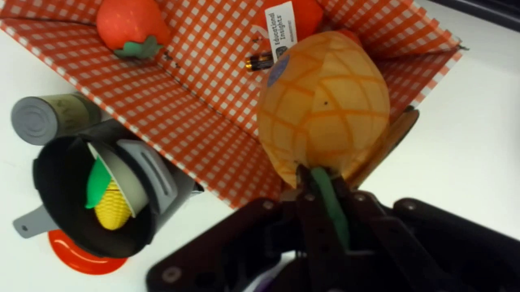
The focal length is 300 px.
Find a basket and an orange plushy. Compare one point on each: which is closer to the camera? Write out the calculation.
Basket: at (179, 96), depth ≈ 27.9 cm
Orange plushy: at (131, 21), depth ≈ 23.8 cm
Comparison: 23.8 < 27.9
Answer: orange plushy
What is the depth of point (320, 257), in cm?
8.4
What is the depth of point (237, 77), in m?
0.291
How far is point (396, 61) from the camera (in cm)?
23.7
